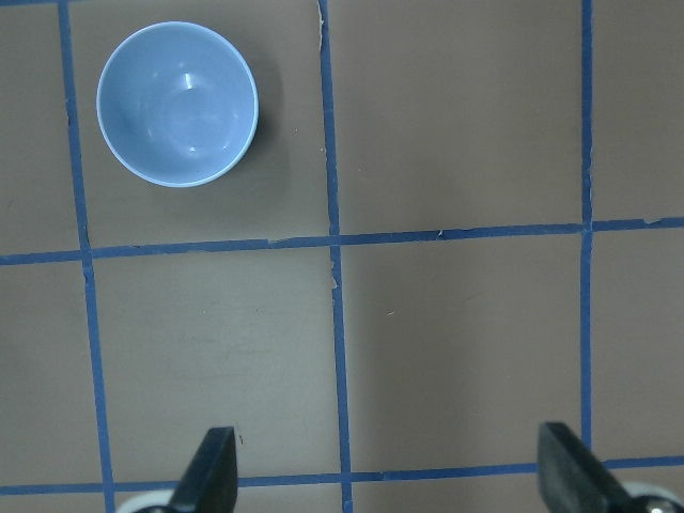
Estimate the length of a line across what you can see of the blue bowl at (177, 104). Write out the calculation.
Real span ≈ 13.6 cm
Edge pixels: (120, 161), (235, 47)
Span in the image = sqrt((235 - 120)^2 + (161 - 47)^2) = 162 px
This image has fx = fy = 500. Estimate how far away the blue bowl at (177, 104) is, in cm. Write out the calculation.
Distance from the camera = focal length * real span / span in the image = 500 * 13.6 / 162 = 42.0 cm
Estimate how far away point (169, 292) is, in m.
0.484
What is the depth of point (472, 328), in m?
0.484
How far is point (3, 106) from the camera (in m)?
0.469
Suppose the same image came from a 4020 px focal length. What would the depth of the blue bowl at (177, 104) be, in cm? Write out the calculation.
Distance from the camera = focal length * real span / span in the image = 4020 * 13.6 / 162 = 337.5 cm
